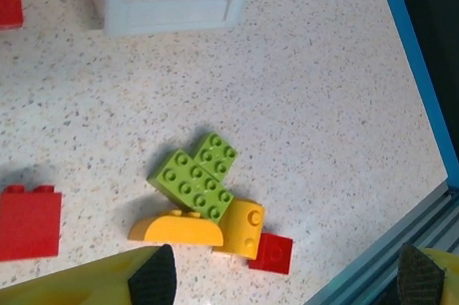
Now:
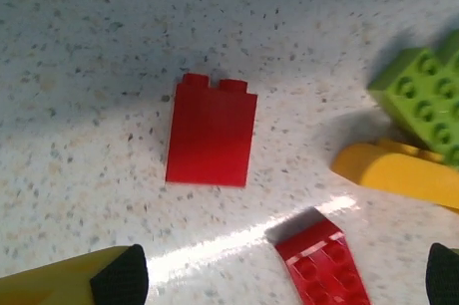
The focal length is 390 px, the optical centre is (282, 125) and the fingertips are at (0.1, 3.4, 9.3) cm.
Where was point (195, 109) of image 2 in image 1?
[15, 208]
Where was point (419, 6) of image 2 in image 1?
[176, 123]
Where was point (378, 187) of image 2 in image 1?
[157, 240]
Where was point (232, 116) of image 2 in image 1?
[44, 209]
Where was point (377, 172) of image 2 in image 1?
[154, 230]
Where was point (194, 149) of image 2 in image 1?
[16, 235]
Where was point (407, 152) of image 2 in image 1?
[174, 214]
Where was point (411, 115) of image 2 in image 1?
[177, 191]
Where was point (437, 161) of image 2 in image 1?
[196, 217]
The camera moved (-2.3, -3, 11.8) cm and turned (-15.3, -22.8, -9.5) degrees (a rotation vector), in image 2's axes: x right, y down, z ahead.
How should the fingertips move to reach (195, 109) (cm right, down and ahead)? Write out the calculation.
In image 1: (15, 208)
Lens distortion: small
With the camera's turn undone = (15, 208) rotated by (15.3, 22.8, 9.5) degrees = (203, 71)
Shift in y = 71 − 109 = -38 px
Pixels from centre = 71 − 125 = -54 px
Depth = (focal length × move down − pixels from centre × move ahead) ÷ shift = (390 × (-3) − (-54) × 11.8) ÷ (-38) = (-1170 − (-637.2)) ÷ (-38) = -532.8 ÷ (-38) = 14.0 cm
Right of the camera = (x − centre x) × depth ÷ focal length = (195 − 282) × 14.0 ÷ 390 = -3.1 cm
Down from the camera = (y − centre y) × depth ÷ focal length = (109 − 125) × 14.0 ÷ 390 = -0.6 cm
From the fingertips = (right, down, depth) − fingertips = (-3.1, -0.6, 14.0) − (0.1, 3.4, 9.3) = (-3.2, -4.0, 4.7) cm
Between the fingers? no
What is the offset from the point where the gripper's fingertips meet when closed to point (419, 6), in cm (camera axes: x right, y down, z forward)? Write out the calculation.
In image 1: (176, 123)
Lens distortion: small
With the camera's turn undone = (176, 123) rotated by (15.3, 22.8, 9.5) degrees = (344, 12)
Shift in x = 344 − 419 = -75 px
Pixels from centre = 344 − 282 = 62 px
Depth = (focal length × move right − pixels from centre × move ahead) ÷ shift = (390 × (-2.3) − 62 × 11.8) ÷ (-75) = (-897 − 731.6) ÷ (-75) = -1628.6 ÷ (-75) = 21.7 cm
Right of the camera = (x − centre x) × depth ÷ focal length = (419 − 282) × 21.7 ÷ 390 = 7.6 cm
Down from the camera = (y − centre y) × depth ÷ focal length = (6 − 125) × 21.7 ÷ 390 = -6.6 cm
From the fingertips = (right, down, depth) − fingertips = (7.6, -6.6, 21.7) − (0.1, 3.4, 9.3) = (7.5, -10.0, 12.4) cm
Between the fingers? no
